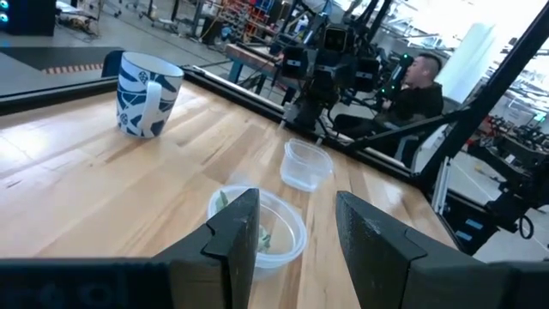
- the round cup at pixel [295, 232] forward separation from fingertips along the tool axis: 0.16 m
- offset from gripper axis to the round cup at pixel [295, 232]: right by 0.01 m / down by 0.12 m
